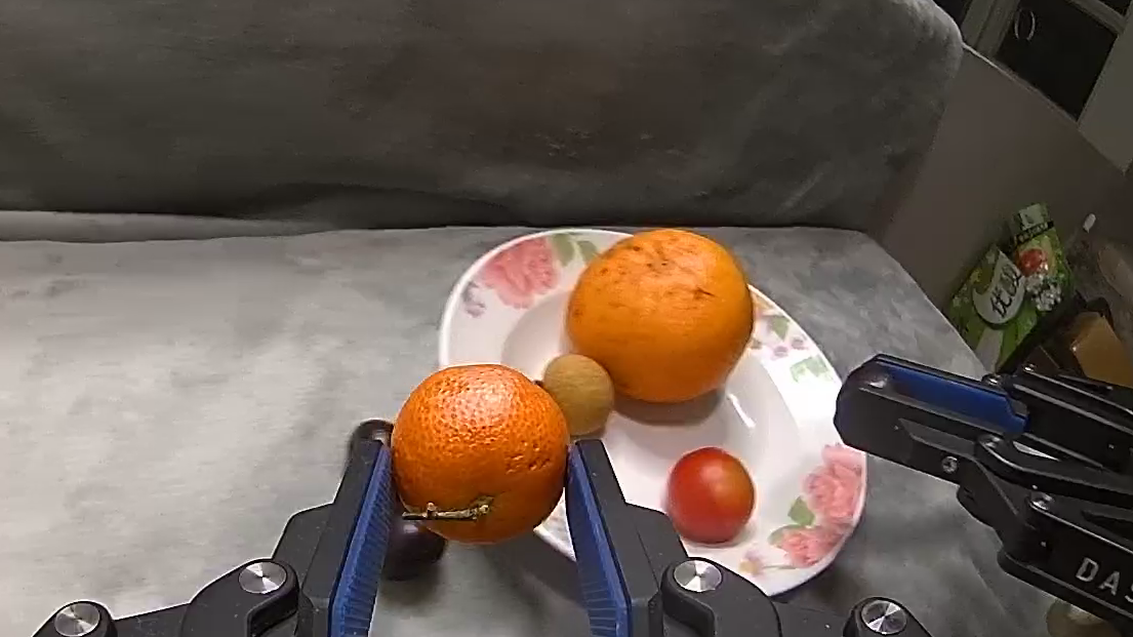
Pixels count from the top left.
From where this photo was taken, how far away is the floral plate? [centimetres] Its depth is about 25.1 cm.
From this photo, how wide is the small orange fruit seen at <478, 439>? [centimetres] I'd put it at 3.3 cm.
